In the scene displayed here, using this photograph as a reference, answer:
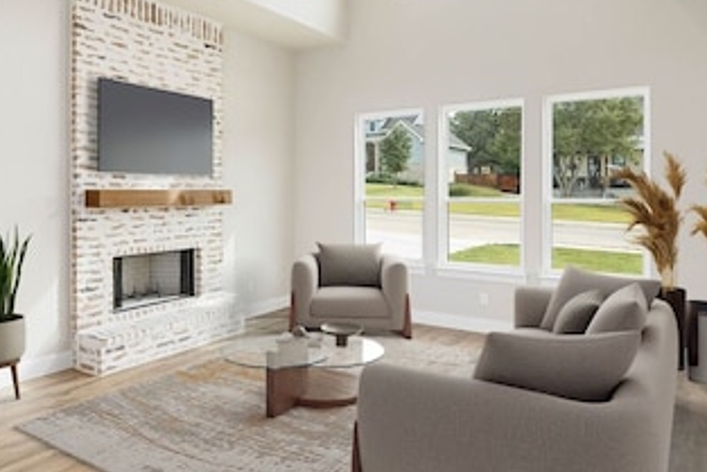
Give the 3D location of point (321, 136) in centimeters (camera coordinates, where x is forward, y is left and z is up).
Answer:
(679, 41, 116)

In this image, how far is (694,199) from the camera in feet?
17.0

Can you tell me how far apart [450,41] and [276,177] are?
7.75ft

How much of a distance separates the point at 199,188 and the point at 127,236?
947mm

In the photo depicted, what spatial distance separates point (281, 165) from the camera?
680 centimetres

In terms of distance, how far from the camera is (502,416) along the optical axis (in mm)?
2035

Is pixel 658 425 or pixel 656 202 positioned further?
pixel 656 202

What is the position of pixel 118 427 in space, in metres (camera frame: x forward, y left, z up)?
(3.31, 1.36, -1.09)

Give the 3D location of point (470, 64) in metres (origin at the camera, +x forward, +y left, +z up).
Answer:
(5.91, -1.10, 1.70)

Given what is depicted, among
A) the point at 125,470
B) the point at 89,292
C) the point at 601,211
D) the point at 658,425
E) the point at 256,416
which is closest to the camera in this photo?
the point at 658,425

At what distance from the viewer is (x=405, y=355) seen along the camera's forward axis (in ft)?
16.2

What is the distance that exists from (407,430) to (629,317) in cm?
98

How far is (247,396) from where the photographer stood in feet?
12.7

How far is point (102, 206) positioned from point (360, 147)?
121 inches

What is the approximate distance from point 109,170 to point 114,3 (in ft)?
4.50

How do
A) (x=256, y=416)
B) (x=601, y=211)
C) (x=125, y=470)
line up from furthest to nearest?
(x=601, y=211) → (x=256, y=416) → (x=125, y=470)

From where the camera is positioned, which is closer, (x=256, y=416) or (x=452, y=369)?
(x=256, y=416)

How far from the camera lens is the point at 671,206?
15.0 feet

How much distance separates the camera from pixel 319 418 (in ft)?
11.7

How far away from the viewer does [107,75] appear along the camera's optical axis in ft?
14.9

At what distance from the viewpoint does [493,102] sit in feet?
19.2

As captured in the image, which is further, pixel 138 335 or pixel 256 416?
pixel 138 335

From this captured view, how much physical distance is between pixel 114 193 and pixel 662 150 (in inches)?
178
